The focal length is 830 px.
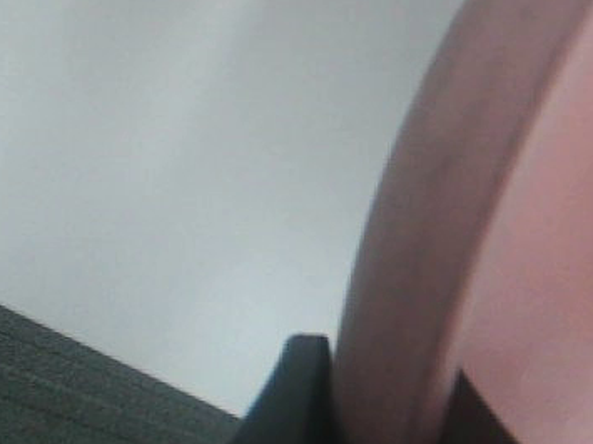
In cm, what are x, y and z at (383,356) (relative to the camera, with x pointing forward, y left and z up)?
(8.7, -0.9, -1.4)

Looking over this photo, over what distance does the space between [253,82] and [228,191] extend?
37 mm

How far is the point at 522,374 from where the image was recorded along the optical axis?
0.459ft

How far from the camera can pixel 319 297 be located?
0.316 meters

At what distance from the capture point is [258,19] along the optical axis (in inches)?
10.48

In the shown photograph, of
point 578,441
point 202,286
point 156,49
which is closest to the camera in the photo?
point 578,441

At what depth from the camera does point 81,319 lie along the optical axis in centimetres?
26.8

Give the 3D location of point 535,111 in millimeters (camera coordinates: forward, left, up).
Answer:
(74, -22, 10)

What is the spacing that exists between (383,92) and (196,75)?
0.076 meters

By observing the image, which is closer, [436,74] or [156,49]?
[436,74]

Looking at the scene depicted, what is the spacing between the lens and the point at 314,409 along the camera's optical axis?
0.312 ft

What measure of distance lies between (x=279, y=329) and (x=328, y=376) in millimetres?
209

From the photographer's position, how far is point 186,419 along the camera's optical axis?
47.98 inches

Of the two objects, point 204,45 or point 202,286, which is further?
point 202,286

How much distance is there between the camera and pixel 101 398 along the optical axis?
1133mm

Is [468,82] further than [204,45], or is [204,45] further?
[204,45]

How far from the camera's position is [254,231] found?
291 mm

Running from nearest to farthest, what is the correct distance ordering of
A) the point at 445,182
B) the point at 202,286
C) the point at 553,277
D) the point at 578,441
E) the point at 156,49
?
the point at 445,182
the point at 553,277
the point at 578,441
the point at 156,49
the point at 202,286

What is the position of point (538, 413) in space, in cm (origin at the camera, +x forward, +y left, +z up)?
(14.7, -4.3, -3.4)

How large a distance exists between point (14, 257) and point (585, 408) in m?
0.166

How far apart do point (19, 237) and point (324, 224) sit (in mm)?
108

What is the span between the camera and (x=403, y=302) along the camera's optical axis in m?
0.085
